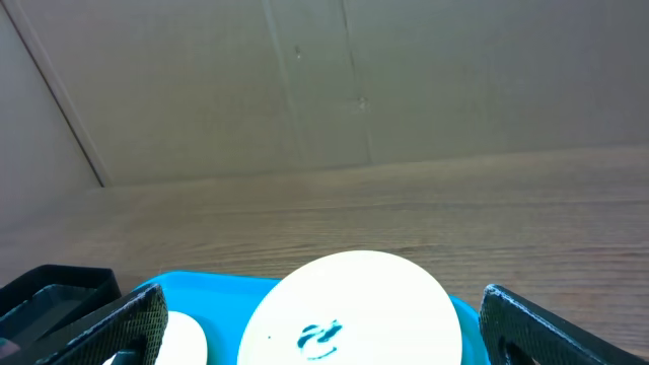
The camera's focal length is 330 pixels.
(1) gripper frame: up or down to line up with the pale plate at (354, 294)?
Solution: down
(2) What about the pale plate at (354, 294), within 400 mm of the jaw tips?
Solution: yes
